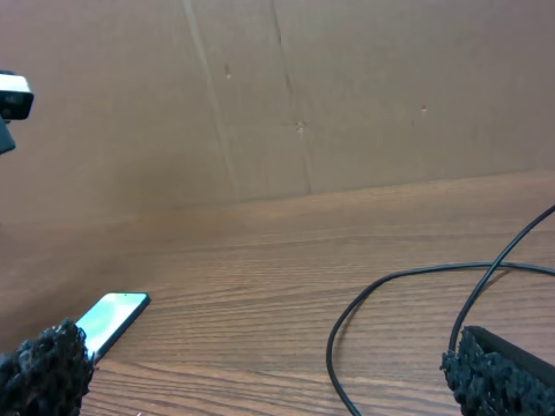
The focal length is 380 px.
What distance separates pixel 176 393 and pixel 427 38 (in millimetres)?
524

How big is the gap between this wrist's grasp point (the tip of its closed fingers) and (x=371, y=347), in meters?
0.259

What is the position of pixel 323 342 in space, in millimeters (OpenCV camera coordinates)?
(42, 123, 343)

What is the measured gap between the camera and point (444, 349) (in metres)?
0.304

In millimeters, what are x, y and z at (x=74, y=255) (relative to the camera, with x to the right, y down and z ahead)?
(-358, 85, 659)

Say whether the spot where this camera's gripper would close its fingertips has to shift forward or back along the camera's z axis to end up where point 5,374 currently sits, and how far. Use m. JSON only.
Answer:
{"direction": "back", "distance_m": 0.030}

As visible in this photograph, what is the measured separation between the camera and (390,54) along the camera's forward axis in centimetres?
53.0

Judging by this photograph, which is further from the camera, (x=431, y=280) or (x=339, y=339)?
(x=431, y=280)

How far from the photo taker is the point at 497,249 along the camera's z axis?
0.400 meters

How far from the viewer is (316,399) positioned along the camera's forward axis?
29.3cm

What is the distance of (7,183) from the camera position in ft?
2.853

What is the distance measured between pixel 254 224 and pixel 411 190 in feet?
0.816

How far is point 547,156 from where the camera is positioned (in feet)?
1.725

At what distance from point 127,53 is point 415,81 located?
1.568 ft

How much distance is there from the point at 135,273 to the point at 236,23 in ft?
1.331

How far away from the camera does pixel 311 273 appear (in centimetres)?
44.5

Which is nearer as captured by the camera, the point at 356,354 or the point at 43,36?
the point at 356,354

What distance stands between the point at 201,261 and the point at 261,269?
104 millimetres

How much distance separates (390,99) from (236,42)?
0.832ft

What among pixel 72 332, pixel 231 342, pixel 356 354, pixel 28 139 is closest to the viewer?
pixel 72 332

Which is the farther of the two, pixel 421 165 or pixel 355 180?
pixel 355 180

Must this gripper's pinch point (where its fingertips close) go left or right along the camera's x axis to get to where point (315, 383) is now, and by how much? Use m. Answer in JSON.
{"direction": "right", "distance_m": 0.031}

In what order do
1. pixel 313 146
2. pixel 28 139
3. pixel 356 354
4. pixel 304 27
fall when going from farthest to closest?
pixel 28 139
pixel 313 146
pixel 304 27
pixel 356 354

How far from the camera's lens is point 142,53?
63.6 centimetres

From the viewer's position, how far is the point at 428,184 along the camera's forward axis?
1.901 ft

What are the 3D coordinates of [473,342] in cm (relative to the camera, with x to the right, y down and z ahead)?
(4.6, 3.2, 8.8)

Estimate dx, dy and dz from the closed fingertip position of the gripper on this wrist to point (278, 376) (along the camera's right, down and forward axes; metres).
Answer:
(0.001, 0.109, 0.226)
